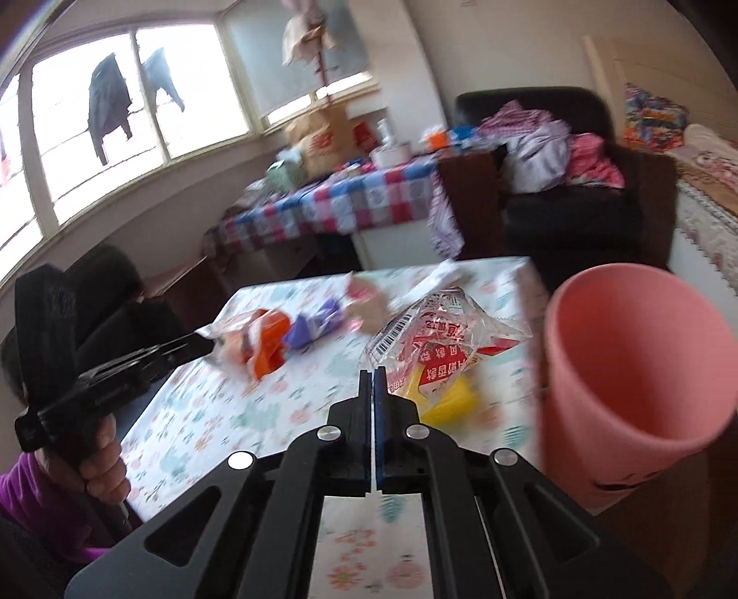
Given the point at x=487, y=396 and the point at x=513, y=314, return the one farther from the camera.
The point at x=513, y=314
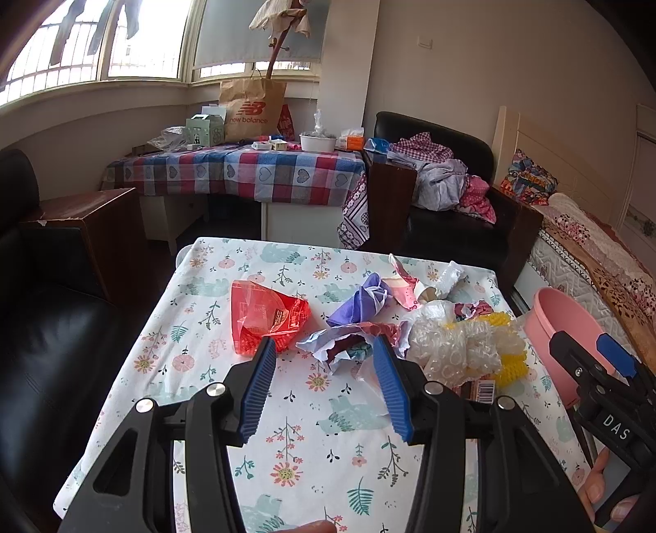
Given the point at x=343, y=232 and the point at x=134, y=222, return the one farther from the camera.
The point at x=343, y=232
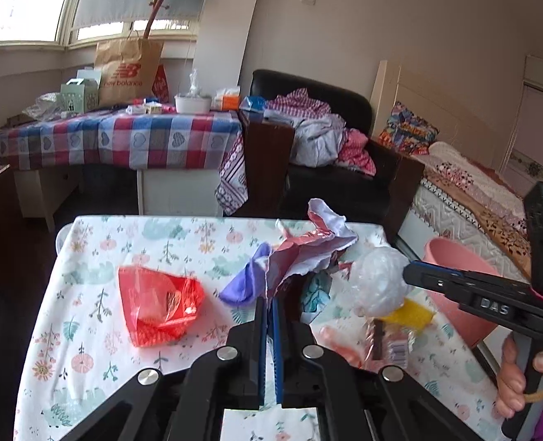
Given the point at x=125, y=309 and the point at x=329, y=173, return the one farther from the camera.
The point at x=329, y=173
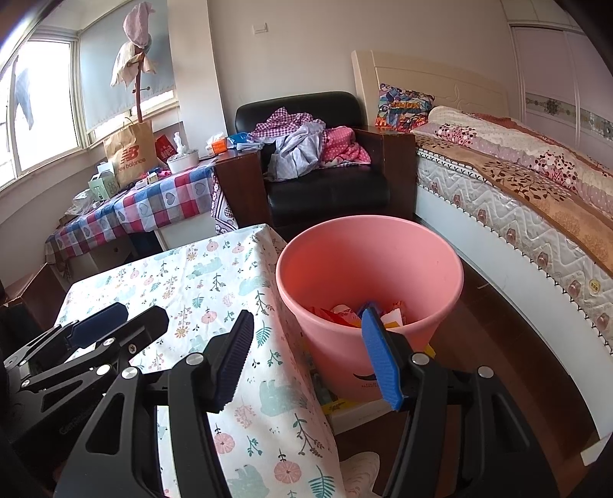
Given the point at x=475, y=269 and the point at x=217, y=304, return the one farther from the camera.
The point at x=475, y=269
